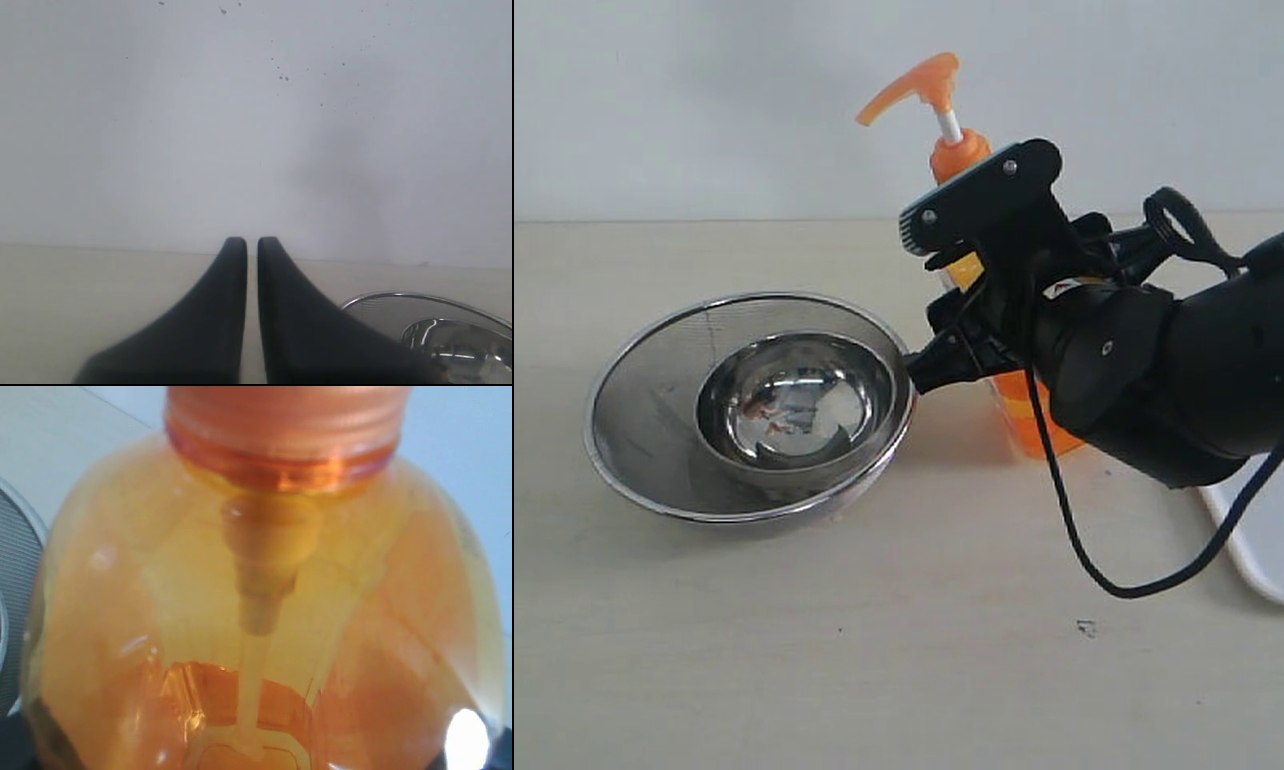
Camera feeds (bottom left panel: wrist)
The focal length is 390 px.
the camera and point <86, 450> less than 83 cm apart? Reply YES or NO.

YES

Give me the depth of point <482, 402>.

0.323 m.

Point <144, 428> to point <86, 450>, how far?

I get 0.083 m.

